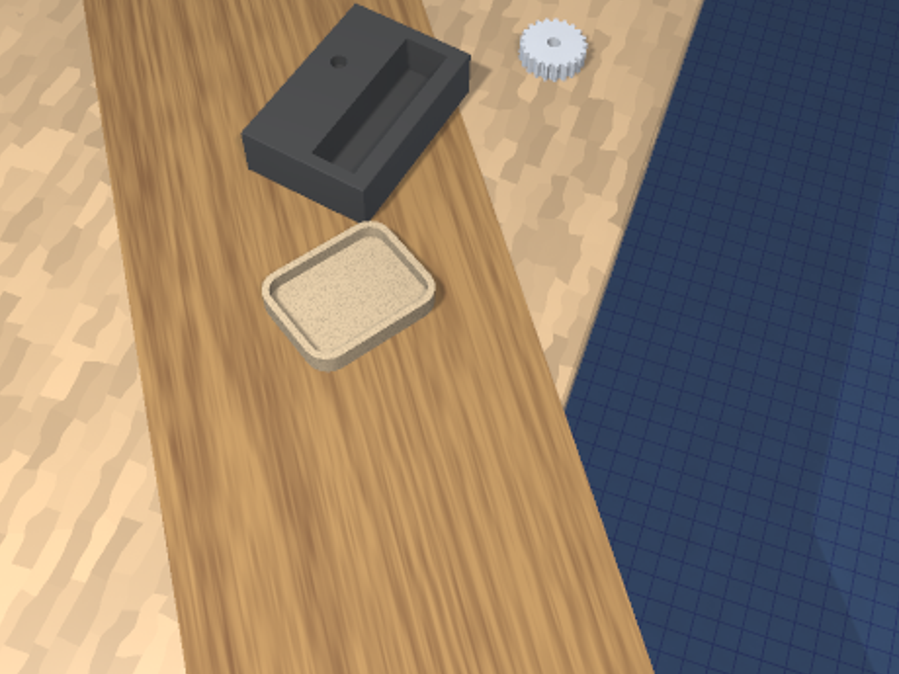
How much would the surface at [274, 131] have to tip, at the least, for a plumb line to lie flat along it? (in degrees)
90
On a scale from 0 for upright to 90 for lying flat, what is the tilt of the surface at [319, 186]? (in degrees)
0
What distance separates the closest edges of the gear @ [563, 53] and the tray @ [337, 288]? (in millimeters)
149
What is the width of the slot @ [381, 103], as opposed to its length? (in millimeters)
27
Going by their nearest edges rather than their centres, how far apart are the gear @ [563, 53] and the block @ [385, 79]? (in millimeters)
39
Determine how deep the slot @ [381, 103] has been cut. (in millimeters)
24
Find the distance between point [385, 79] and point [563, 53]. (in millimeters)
109
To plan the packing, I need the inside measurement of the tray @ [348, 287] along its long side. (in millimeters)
70
